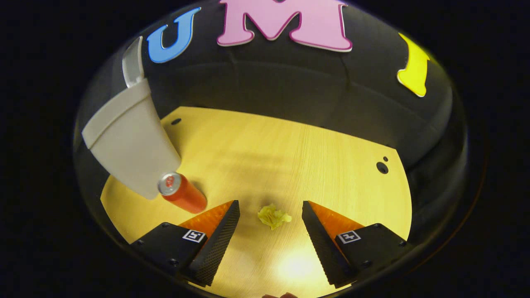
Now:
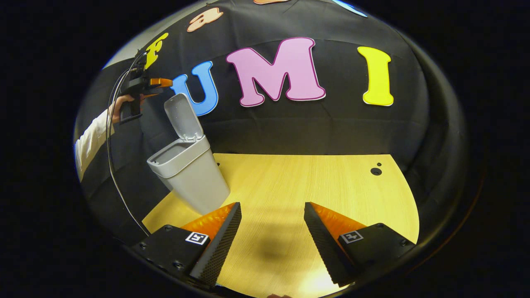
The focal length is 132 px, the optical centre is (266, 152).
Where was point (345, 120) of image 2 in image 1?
[365, 91]
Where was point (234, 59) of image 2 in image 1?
out of view
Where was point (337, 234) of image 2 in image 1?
on the gripper
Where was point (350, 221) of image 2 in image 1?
on the gripper
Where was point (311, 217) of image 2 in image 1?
on the gripper
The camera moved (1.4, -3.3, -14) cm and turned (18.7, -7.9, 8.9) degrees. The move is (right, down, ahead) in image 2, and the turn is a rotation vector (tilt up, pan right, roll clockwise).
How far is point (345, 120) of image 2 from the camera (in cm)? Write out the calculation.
Match in image 1: (365, 91)
Lens distortion: too large to triangulate
Estimated depth ≈ 46.6 cm
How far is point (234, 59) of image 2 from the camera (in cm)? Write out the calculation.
Match in image 1: out of view, so can't triangulate
Estimated depth ≈ 40.7 cm
